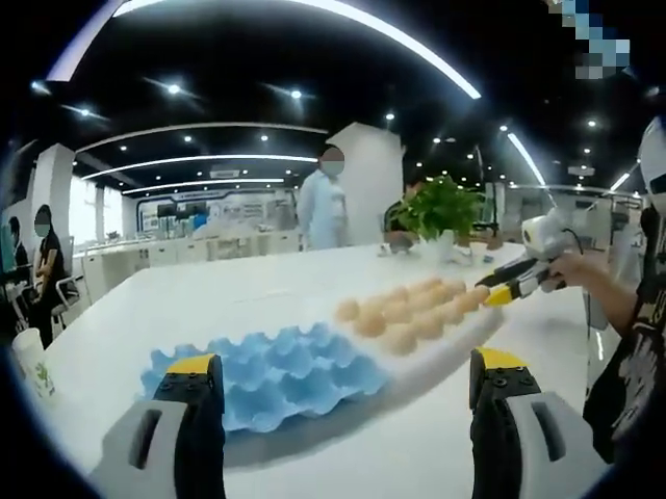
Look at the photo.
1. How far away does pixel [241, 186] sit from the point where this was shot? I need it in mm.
5385 mm
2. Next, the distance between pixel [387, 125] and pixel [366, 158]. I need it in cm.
94 cm
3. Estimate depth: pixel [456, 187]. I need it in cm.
72 cm
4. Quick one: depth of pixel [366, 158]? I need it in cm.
350 cm
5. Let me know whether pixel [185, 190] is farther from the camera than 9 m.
no
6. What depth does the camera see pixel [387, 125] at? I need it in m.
3.62 m
